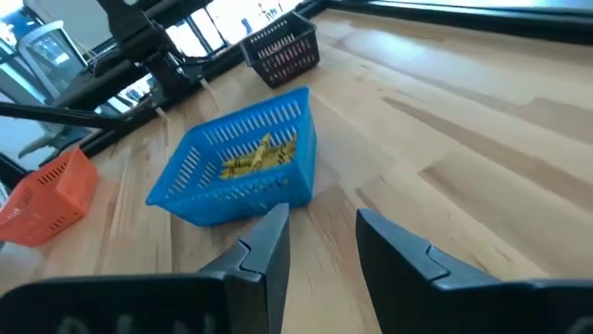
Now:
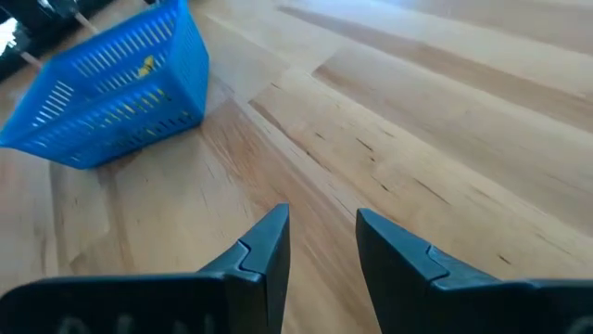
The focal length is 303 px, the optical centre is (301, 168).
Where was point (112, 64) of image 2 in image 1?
[235, 137]
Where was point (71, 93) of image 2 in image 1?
[199, 157]
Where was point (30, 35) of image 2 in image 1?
[164, 94]
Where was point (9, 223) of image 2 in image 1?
[135, 261]
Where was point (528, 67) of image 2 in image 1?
out of view
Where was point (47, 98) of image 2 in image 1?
[183, 162]
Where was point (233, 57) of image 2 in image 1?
[339, 142]
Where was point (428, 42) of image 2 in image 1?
[549, 161]
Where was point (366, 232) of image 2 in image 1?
on the gripper
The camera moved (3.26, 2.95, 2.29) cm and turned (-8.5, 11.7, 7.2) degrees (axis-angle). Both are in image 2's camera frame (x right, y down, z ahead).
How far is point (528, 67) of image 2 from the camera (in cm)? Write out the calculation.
Same point in image 1: out of view, so can't triangulate
Estimated depth ≈ 16.0 cm
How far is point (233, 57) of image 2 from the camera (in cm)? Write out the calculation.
Same point in image 1: (339, 142)
Lens distortion: small
With the camera's turn undone = (339, 142) rotated by (8.5, -11.7, -7.2) degrees = (271, 95)
Disparity in x = 271 - 233 = 38 px
Pixels from centre = 271 - 301 = -30 px
Depth = (focal length * move right - pixels from centre * move ahead) / disparity = (303 * 3.26 - (-30) * 2.29) / 38 = (987.78 - (-68.7)) / 38 = 1056.48 / 38 = 27.8 cm
